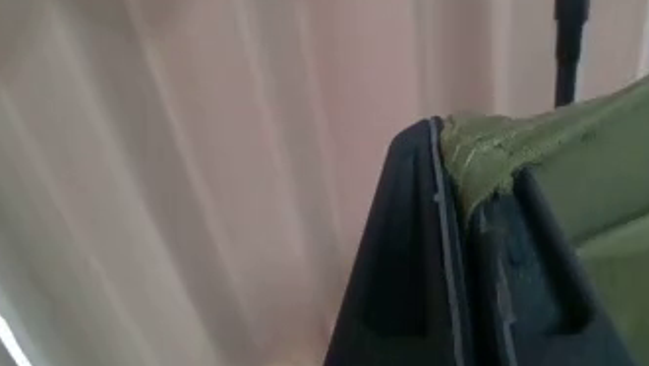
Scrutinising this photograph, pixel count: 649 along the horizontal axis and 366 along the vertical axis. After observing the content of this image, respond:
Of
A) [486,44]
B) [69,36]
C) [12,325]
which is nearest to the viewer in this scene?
[69,36]

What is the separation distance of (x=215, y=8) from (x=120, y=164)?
0.21m

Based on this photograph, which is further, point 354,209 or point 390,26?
point 354,209

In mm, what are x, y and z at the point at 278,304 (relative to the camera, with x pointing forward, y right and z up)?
(1029, -71, -190)

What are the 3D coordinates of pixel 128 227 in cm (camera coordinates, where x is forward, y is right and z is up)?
(81.6, -23.7, -5.3)

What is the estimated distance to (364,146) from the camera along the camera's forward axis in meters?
0.95

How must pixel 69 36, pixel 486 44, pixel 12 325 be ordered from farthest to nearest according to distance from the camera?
pixel 486 44 > pixel 12 325 > pixel 69 36

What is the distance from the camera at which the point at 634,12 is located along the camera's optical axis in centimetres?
108.9

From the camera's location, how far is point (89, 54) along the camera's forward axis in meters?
0.68

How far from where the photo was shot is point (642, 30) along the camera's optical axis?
1.13 metres

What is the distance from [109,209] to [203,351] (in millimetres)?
288

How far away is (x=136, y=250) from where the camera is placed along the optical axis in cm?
84.0

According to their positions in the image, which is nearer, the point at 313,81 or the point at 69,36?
the point at 69,36

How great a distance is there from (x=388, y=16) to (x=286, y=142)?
0.705 feet

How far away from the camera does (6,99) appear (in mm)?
706

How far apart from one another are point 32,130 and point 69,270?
19.8 cm

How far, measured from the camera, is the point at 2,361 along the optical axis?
0.82 m

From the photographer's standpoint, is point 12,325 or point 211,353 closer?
point 12,325

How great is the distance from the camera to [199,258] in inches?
35.96

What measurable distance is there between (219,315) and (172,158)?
0.27 meters

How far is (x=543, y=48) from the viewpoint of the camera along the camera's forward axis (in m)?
1.02

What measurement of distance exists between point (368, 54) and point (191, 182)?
0.29 m

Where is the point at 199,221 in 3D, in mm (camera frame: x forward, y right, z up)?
(901, -168, -51)
